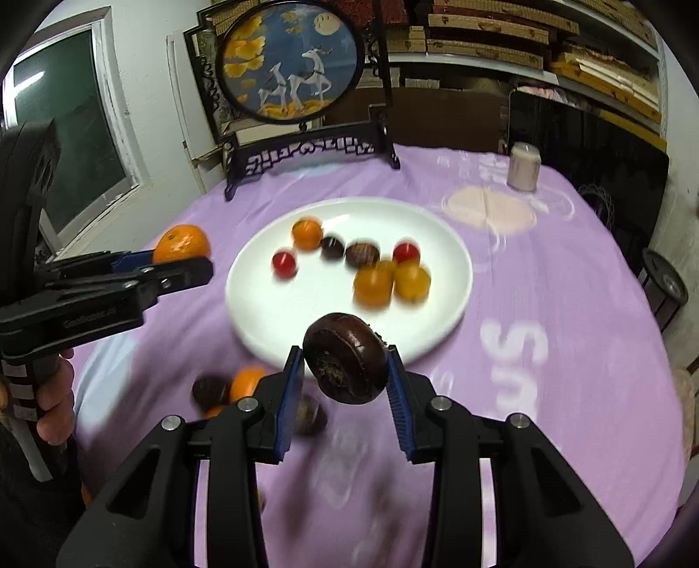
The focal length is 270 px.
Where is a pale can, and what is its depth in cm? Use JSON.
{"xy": [523, 166], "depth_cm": 38.8}
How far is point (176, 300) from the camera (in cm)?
30.3
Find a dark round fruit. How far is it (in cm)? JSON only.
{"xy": [345, 365], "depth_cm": 10.3}
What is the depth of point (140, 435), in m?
0.171
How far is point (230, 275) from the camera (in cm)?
27.2
